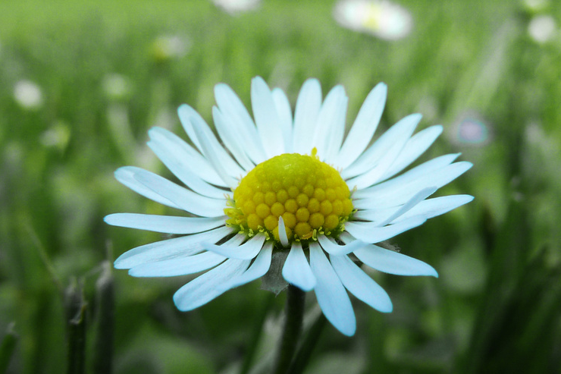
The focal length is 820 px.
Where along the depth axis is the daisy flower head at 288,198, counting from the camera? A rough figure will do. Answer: 5 cm
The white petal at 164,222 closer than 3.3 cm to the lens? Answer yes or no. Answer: no
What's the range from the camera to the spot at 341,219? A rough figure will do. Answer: 5 cm
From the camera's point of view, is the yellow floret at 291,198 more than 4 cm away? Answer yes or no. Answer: yes
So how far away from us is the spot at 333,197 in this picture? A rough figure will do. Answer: 5 cm
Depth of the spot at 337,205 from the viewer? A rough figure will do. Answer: 5 cm
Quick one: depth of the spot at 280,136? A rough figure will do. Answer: 6 cm
